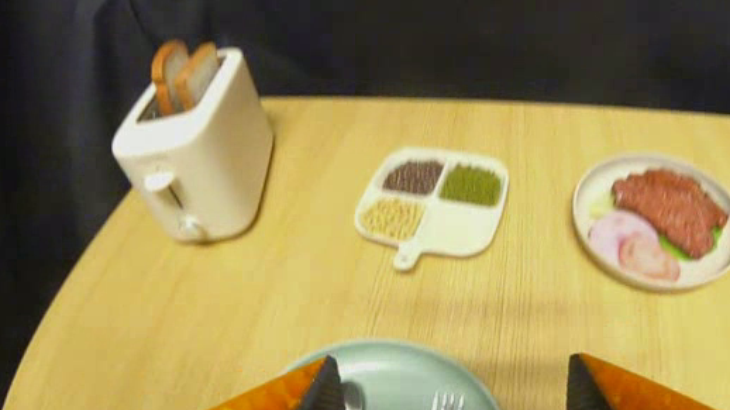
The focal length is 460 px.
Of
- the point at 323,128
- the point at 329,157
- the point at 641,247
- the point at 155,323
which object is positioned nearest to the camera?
the point at 641,247

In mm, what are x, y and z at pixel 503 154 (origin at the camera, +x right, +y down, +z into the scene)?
(183, -77, 590)

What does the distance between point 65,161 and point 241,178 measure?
630 millimetres

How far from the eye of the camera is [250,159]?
1.841 feet

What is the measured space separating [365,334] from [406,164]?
0.867 ft

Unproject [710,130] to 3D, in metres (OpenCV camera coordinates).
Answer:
(0.514, -0.124, 0.544)

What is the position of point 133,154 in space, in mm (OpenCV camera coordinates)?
(-241, -54, 431)

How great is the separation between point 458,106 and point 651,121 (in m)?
0.306

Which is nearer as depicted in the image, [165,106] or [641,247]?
[641,247]

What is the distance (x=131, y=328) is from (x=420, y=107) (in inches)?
21.70

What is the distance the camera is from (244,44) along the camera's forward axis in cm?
85.8

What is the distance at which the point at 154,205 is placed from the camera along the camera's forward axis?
1.610 ft

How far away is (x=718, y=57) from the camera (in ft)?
1.717

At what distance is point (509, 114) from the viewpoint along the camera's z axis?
660mm

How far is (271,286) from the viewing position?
0.487 meters

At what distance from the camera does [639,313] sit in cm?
37.2

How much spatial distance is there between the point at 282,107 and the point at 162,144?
378 mm

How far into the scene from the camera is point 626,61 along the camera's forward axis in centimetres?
59.7

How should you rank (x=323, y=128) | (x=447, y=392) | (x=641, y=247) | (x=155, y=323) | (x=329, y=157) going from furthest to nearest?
(x=323, y=128) > (x=329, y=157) > (x=155, y=323) > (x=641, y=247) > (x=447, y=392)

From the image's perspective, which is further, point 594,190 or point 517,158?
point 517,158

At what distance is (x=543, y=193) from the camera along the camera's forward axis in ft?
1.707

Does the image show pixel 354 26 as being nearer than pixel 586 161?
No

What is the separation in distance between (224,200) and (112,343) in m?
0.238
